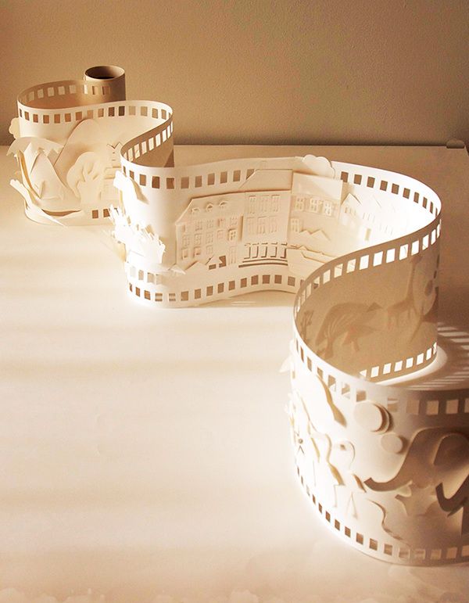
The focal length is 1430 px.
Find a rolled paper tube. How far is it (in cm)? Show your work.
Pixel: (109, 80)
Edge pixels: (89, 67), (124, 92)
Size in pixels = sqrt((124 - 89)**2 + (92 - 67)**2) = 43 px
Real size ~ 8.0 cm
Depth = focal length * real size / size in pixels = 1430 * 8.0 / 43 = 266.0 cm
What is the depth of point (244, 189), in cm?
228.8
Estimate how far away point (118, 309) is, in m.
2.293
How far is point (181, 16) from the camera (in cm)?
282.3
